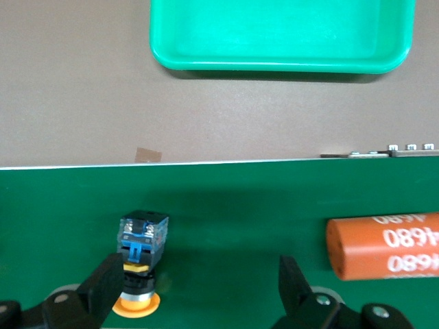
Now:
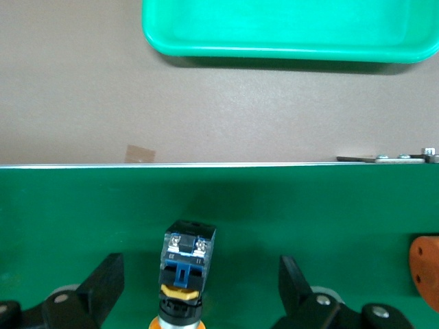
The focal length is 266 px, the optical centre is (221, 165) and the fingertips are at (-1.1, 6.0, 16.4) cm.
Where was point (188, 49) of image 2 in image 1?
[190, 64]
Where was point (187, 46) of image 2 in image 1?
[188, 61]
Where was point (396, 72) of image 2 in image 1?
[369, 80]
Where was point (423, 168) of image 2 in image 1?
[387, 161]
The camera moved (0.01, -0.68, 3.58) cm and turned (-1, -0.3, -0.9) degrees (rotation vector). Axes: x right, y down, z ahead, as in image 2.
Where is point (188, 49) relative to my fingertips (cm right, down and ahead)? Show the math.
Same point in image 1: (190, 64)
Lens distortion: small
With the camera's turn undone = (190, 64) rotated by (1, 0.3, 0.9) degrees = (193, 58)
Disparity in y = 58 - 49 = 9 px, too small to triangulate
Estimated depth ≈ 22.8 cm
Right of the camera = (x - centre x) · depth / focal length = (188 - 221) · 22.8 / 266 = -2.8 cm
Down from the camera = (y - centre y) · depth / focal length = (49 - 165) · 22.8 / 266 = -9.9 cm
Offset = (right, down, depth) - fingertips = (-2.8, -9.9, 22.8) - (-1.1, 6.0, 16.4) = (-1.7, -15.9, 6.4) cm
Between the fingers? no
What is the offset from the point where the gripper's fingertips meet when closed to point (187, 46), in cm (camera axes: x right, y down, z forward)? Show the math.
Same point in image 1: (188, 61)
Lens distortion: small
With the camera's turn undone = (188, 61) rotated by (1, 0.3, 0.9) degrees = (191, 55)
Disparity in y = 55 - 46 = 9 px, too small to triangulate
Estimated depth ≈ 22.8 cm
Right of the camera = (x - centre x) · depth / focal length = (187 - 221) · 22.8 / 266 = -2.9 cm
Down from the camera = (y - centre y) · depth / focal length = (46 - 165) · 22.8 / 266 = -10.2 cm
Offset = (right, down, depth) - fingertips = (-2.9, -10.2, 22.8) - (-1.1, 6.0, 16.4) = (-1.8, -16.2, 6.4) cm
Between the fingers? no
